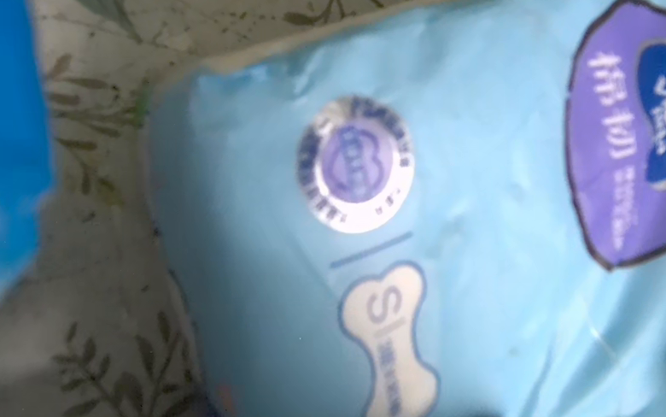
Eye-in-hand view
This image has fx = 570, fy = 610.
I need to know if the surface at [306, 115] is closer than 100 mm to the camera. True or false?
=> true
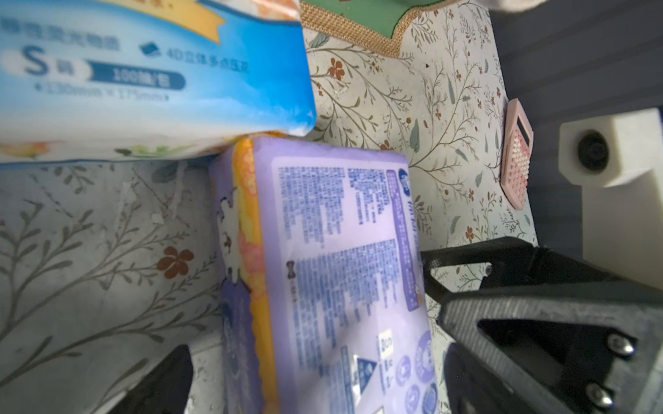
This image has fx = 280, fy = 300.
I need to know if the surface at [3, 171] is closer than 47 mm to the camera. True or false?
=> false
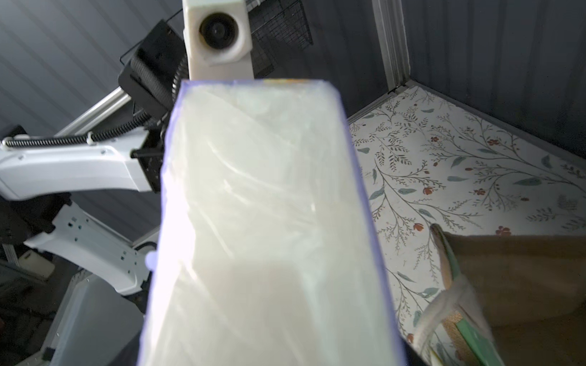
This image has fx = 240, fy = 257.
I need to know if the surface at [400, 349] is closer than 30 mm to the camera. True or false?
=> false
